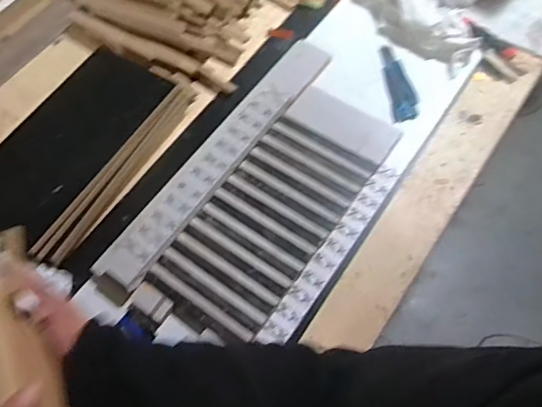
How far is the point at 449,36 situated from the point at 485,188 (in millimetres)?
953

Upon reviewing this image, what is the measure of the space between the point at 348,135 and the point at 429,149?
15.0 centimetres

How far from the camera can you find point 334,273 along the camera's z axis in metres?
0.676

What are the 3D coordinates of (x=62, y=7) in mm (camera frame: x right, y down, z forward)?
(-435, -409, 966)

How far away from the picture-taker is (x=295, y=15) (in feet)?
3.133

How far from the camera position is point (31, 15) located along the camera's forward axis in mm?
953

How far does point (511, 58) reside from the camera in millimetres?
835

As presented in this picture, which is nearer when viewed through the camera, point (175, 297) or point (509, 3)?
point (175, 297)

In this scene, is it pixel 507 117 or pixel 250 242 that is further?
pixel 507 117

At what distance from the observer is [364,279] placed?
683mm

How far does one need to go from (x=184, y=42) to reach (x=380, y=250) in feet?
1.764

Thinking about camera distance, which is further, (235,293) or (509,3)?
(509,3)

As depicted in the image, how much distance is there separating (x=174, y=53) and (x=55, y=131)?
262 millimetres

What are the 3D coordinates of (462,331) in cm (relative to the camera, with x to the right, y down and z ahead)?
(57.7, 38.5, 135.4)

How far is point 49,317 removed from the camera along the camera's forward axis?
416mm

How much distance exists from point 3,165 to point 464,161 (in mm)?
746

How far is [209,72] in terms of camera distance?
876 mm

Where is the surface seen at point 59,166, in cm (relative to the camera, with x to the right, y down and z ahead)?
(-34.4, -6.0, 74.2)

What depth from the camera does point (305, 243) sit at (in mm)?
688

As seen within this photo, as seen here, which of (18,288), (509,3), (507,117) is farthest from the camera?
(509,3)

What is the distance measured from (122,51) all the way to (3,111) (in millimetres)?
252

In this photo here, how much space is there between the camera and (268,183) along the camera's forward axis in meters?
0.732

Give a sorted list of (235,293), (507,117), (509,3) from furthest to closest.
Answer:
1. (509,3)
2. (507,117)
3. (235,293)
